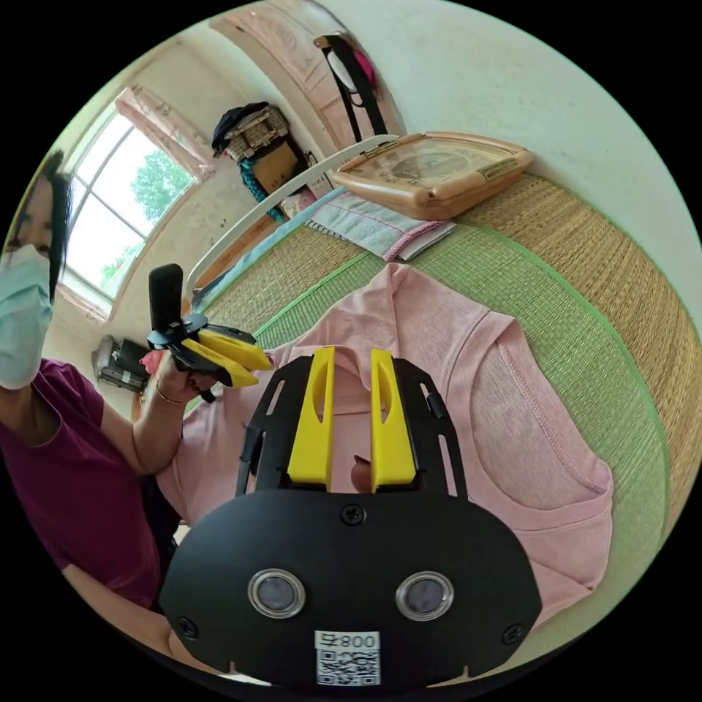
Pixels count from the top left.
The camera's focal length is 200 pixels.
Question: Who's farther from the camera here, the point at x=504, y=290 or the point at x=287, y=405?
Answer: point at x=504, y=290

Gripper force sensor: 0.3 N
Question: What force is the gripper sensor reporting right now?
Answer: 0.3 N

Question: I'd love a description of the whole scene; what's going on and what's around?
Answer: In a room with pale walls, a person in a purple top and face mask holds a black and yellow gripper, while a second one fills the foreground over a pink garment. The garment lies on a woven mat with green edging, near a folded towel and a tan-framed object that looks like a clock. A window with a pinkish curtain lets in daylight, and bags and other belongings sit in the background.

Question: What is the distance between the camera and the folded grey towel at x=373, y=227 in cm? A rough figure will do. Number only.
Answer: 33

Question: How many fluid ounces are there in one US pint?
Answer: One US pint is 16 US fluid ounces.

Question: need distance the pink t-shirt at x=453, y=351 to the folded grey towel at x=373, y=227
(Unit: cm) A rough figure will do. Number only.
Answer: 27

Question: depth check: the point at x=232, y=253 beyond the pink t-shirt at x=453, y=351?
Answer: Yes.

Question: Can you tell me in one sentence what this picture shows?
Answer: A masked person is using hand-held grippers with yellow jaws around a pink garment laid out on a woven mat.

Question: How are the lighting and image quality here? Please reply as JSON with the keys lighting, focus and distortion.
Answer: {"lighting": "daylight from a window, which looks very bright", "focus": "mostly clear, a little soft in the background", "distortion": "strong circular fisheye with black corners"}

